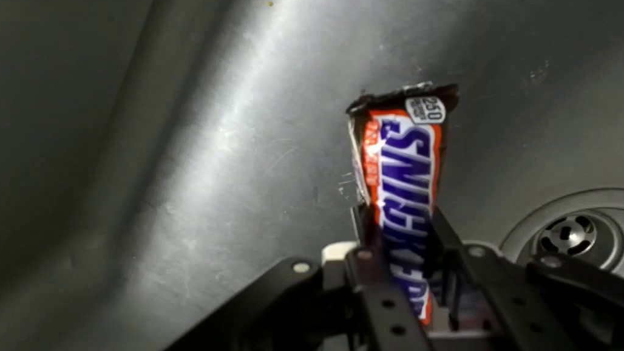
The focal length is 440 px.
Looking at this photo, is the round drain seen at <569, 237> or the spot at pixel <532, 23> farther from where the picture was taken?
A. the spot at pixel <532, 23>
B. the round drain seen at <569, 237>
B
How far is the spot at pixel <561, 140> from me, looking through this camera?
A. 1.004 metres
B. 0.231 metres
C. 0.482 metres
B
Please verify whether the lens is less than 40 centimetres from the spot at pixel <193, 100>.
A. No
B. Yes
B
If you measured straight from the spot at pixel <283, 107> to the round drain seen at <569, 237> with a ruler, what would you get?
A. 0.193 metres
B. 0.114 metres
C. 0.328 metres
A
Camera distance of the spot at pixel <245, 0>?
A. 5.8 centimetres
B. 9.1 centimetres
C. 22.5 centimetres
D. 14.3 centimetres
C
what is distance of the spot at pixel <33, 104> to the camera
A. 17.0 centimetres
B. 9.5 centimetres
A
